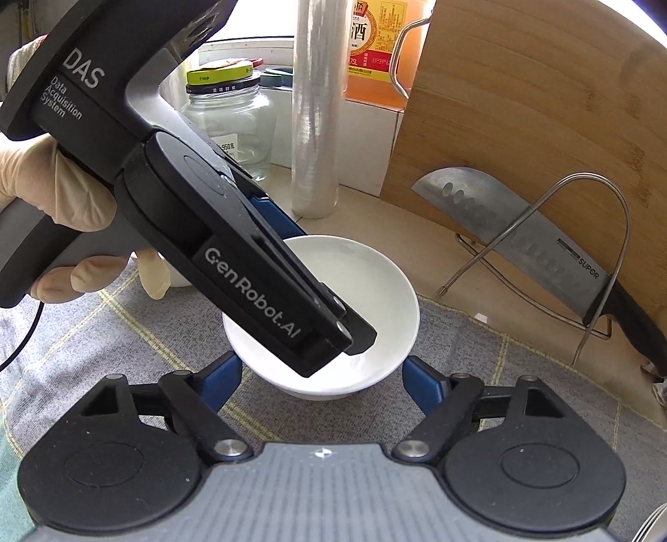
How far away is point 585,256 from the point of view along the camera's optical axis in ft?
0.54

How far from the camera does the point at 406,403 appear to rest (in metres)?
0.18

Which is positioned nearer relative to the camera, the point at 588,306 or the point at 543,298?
the point at 588,306

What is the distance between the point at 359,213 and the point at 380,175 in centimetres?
5.4

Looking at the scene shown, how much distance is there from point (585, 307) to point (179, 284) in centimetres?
32.4

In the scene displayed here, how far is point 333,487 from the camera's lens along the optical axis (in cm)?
4.6

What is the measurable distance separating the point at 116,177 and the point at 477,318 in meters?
0.26

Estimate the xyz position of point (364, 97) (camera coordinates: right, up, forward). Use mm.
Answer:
(44, 199, 284)

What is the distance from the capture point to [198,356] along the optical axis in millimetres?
201

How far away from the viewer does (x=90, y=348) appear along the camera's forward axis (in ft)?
0.63

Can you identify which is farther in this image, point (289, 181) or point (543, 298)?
point (289, 181)

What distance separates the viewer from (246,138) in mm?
288

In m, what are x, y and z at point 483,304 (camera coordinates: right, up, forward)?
(0.140, -0.017, 0.243)

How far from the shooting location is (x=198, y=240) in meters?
0.07

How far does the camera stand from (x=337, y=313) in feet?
0.38

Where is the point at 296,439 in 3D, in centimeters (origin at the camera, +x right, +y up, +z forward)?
(-1.6, -9.1, 16.7)

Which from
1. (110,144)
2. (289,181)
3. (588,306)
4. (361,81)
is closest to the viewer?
(110,144)

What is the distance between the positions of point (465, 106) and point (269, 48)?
0.38 meters

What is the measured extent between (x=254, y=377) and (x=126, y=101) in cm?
17.2

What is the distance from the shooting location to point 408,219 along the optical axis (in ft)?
1.06

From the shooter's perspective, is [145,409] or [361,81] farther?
[361,81]

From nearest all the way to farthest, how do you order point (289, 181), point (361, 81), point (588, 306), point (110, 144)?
point (110, 144) < point (588, 306) < point (361, 81) < point (289, 181)
